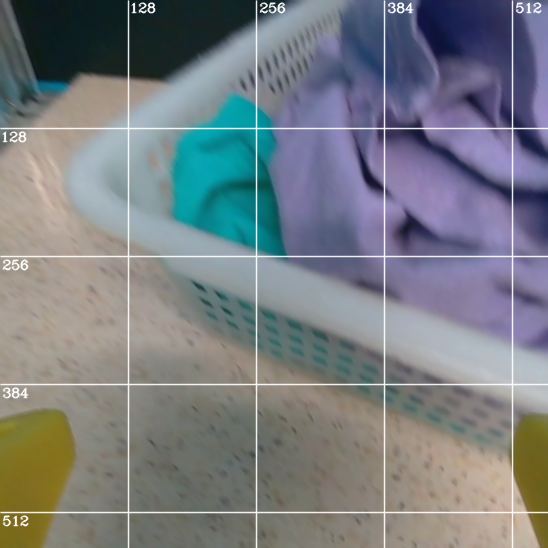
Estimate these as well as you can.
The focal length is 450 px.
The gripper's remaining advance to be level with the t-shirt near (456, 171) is 0.076 m.
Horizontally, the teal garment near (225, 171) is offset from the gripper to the left.
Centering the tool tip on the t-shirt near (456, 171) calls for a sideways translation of 0.053 m right.
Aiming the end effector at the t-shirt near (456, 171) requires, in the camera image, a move up.
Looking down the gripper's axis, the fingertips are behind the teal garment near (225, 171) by 0.109 m.
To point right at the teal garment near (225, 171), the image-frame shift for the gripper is up.
